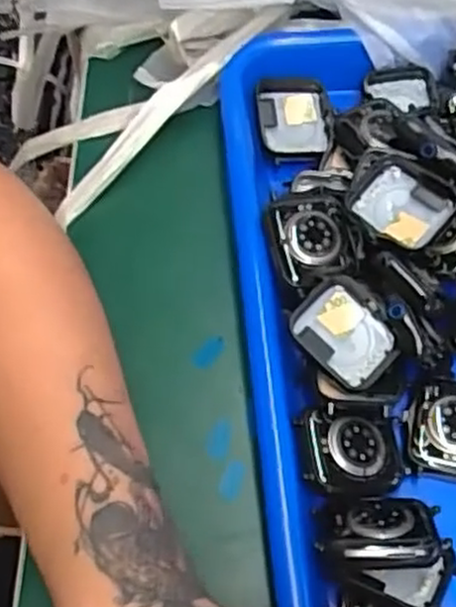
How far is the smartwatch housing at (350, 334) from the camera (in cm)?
30.1
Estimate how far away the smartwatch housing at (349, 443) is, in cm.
29.3
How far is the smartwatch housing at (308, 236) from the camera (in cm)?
31.4
